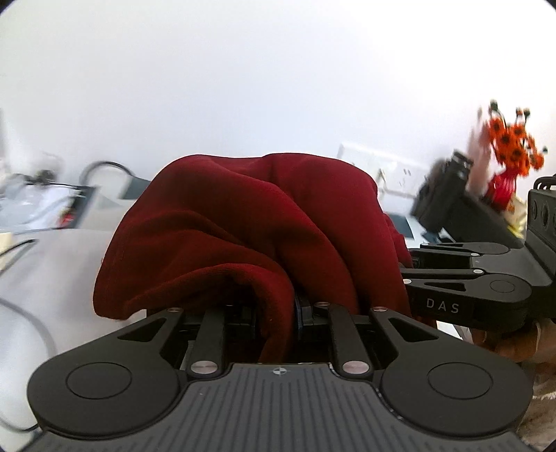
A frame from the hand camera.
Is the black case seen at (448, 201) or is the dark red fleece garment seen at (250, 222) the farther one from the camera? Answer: the black case
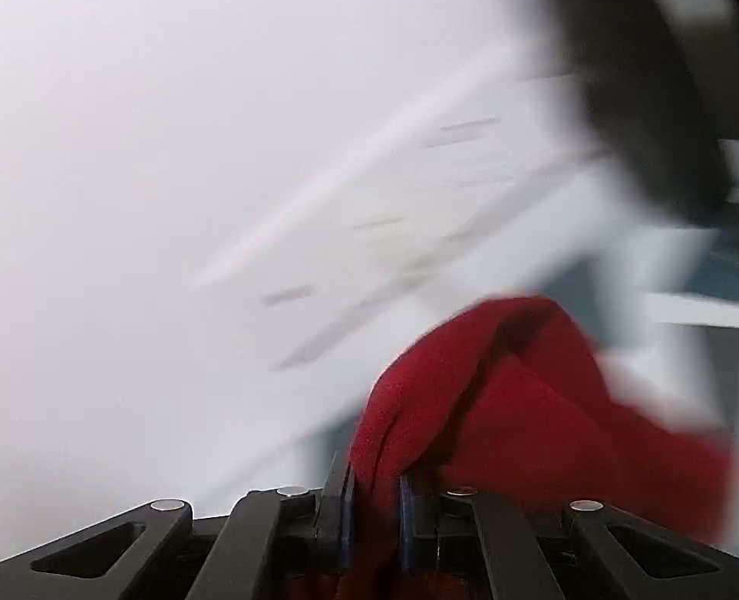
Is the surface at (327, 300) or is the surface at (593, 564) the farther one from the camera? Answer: the surface at (327, 300)
